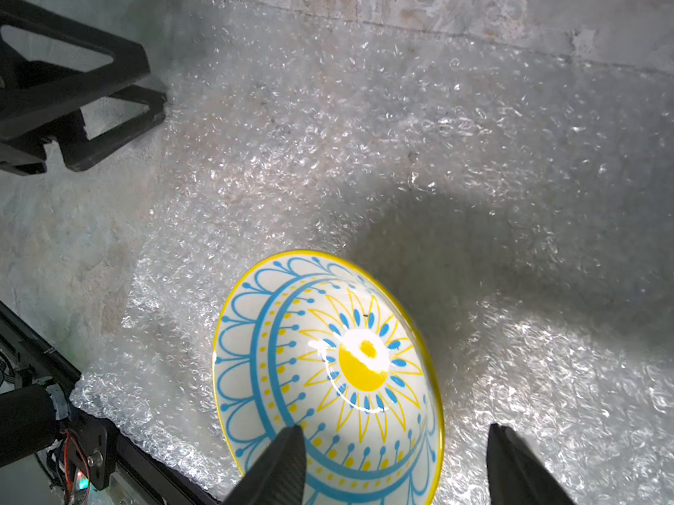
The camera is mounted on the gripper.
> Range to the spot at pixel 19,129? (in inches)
Approximately 8.1 inches
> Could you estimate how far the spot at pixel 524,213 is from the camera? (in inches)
Approximately 5.6 inches
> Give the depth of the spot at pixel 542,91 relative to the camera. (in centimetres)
Approximately 13.7 centimetres
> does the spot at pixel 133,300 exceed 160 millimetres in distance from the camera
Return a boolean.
True
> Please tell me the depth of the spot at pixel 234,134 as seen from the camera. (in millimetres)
Approximately 240 millimetres
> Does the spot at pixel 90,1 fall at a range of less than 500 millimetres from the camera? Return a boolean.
True
